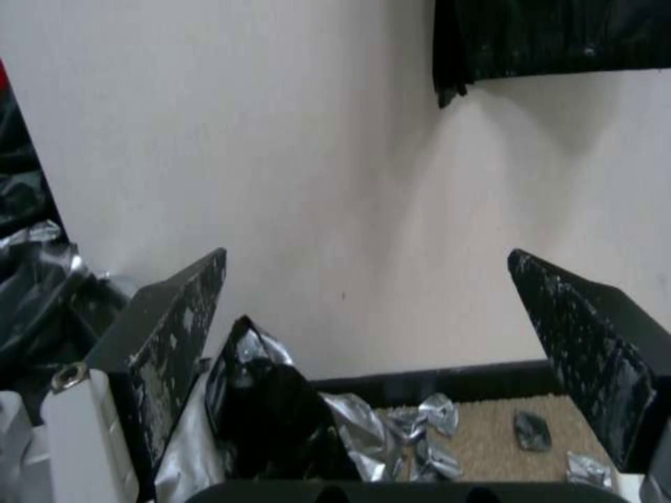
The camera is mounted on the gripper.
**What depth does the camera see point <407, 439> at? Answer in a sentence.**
From the lens, point <407, 439> is about 20 in away.

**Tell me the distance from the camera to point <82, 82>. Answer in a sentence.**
The depth of point <82, 82> is 15 in.

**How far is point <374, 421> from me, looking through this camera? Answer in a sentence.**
The scene depth at point <374, 421> is 16 in.

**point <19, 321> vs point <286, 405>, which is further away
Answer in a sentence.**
Between point <19, 321> and point <286, 405>, the object deeper in the scene is point <286, 405>.

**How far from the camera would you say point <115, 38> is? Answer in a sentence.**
Looking through the camera, point <115, 38> is about 15 in away.

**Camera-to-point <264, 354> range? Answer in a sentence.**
Point <264, 354> has a depth from the camera of 15 in.

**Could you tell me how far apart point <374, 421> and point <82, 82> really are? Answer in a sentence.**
In the real scene, point <374, 421> and point <82, 82> are separated by 18 in, point to point.

